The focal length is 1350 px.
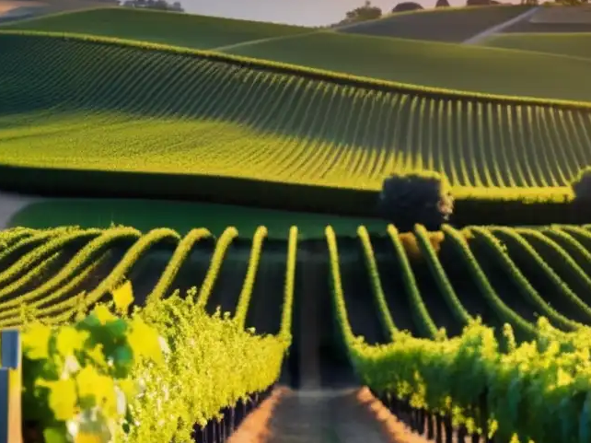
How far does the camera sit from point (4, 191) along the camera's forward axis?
70093 mm

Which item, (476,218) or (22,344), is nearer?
(22,344)

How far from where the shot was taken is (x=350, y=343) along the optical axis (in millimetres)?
45406

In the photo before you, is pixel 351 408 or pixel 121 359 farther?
pixel 351 408

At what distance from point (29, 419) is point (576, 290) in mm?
44315

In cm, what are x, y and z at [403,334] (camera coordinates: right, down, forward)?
(287, 301, 3586)

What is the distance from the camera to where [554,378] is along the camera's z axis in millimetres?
16077

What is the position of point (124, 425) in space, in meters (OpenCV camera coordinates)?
(-1.72, 2.04, 13.60)

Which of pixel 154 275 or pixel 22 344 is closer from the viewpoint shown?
pixel 22 344

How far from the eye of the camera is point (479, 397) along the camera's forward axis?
2149 centimetres

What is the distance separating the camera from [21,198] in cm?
6896

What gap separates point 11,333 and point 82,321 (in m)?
2.16

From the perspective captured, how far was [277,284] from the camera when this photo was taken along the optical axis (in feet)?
179

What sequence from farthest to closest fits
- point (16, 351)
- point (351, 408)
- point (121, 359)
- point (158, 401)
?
point (351, 408)
point (158, 401)
point (121, 359)
point (16, 351)

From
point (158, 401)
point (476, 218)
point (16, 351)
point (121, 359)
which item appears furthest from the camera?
point (476, 218)

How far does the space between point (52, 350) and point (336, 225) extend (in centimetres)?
5513

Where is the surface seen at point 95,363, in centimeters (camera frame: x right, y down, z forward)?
(-159, 112, 1073)

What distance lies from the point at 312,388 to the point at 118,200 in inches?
1009

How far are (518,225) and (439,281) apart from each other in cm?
1513

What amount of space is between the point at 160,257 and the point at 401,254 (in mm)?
10004

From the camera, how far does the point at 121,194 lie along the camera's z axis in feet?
226

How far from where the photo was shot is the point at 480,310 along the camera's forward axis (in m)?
50.5

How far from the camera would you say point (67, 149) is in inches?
3125
